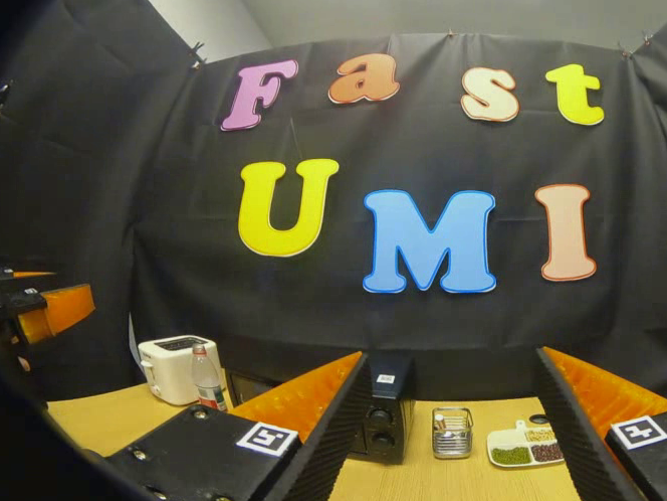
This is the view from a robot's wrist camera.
Input: Tell me how far into the scene the spot at (x=489, y=266) sits, measured from the camera.
Output: Looks like 72.9 cm.
Input: Say the depth of the spot at (x=521, y=143).
Output: Maybe 73.2 cm.
Input: I want to know how far the spot at (x=427, y=123) is from the camera.
Output: 83.4 cm, roughly.
